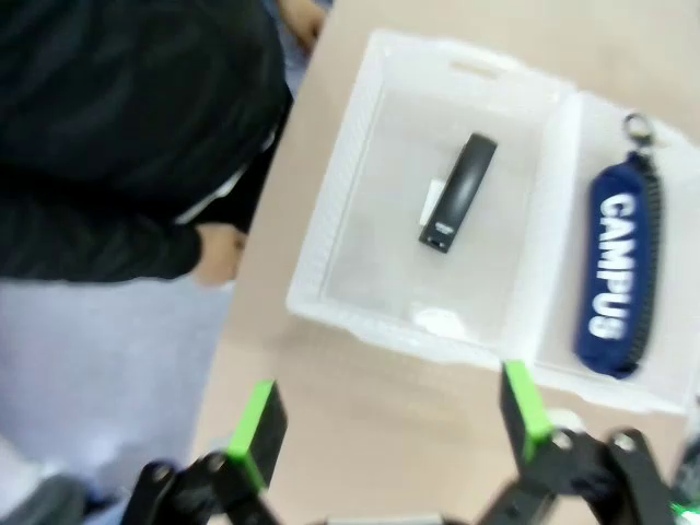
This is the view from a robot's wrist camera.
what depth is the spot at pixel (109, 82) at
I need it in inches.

Close to 10.0 inches.

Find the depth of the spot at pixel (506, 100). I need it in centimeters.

Looks like 38.4 centimeters.

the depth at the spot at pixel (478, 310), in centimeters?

Its depth is about 39.0 centimeters.

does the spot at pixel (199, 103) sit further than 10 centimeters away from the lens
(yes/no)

yes

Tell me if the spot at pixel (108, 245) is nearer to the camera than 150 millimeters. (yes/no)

no

